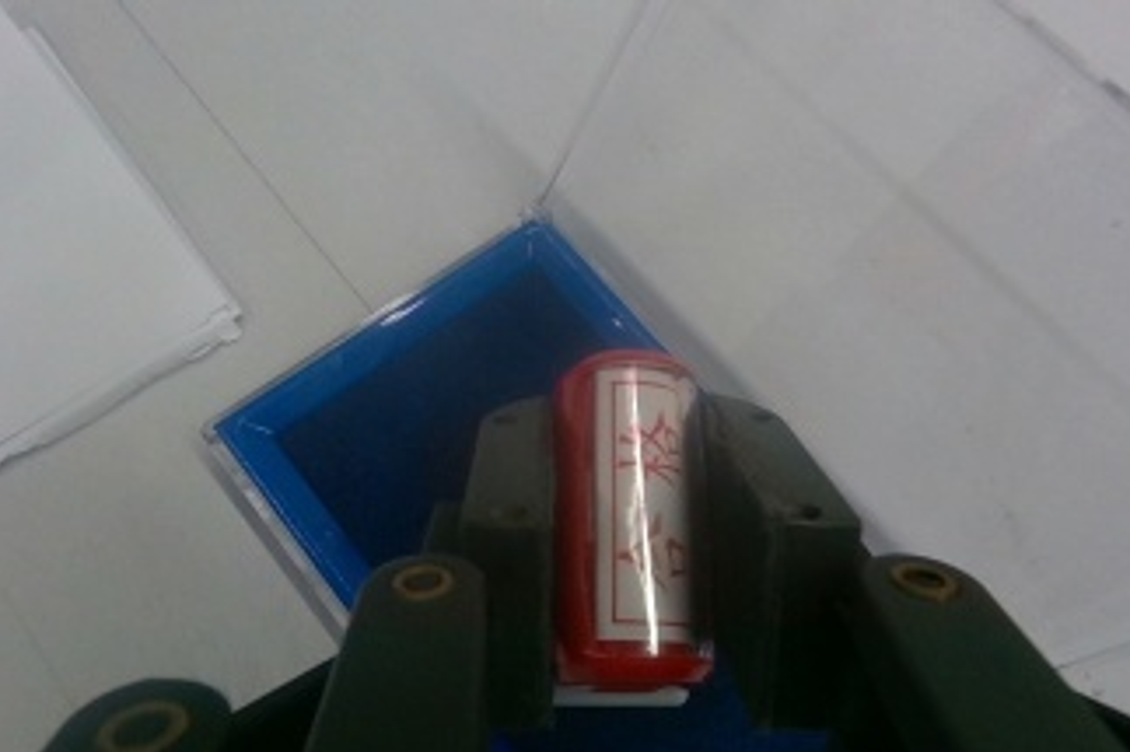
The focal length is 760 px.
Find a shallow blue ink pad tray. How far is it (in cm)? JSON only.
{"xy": [341, 445], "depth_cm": 14.7}
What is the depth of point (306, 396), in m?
0.15
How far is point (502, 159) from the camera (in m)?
0.20
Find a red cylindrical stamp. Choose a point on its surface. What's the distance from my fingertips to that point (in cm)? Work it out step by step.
Where the fingertips would meet: at (618, 463), depth ≈ 11.2 cm
Red cylindrical stamp: at (634, 648), depth ≈ 8.5 cm
Ahead = object depth − fingertip depth = 8.5 − 11.2 = -2.7 cm
Right of the fingertips ≈ 0.0 cm
Down from the fingertips ≈ 1.9 cm
Straight-line distance = √(ahead² + right² + down²) = √((-2.7)² + 0.0² + 1.9²) = 3.3 cm
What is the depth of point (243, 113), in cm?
19.0
